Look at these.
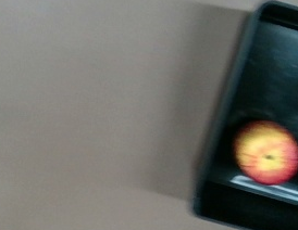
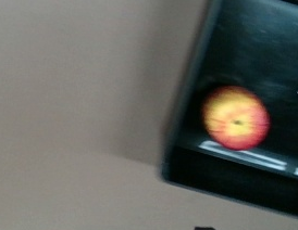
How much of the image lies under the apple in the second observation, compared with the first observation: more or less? more
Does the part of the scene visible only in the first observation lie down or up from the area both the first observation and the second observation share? up
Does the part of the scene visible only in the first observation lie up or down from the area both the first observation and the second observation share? up
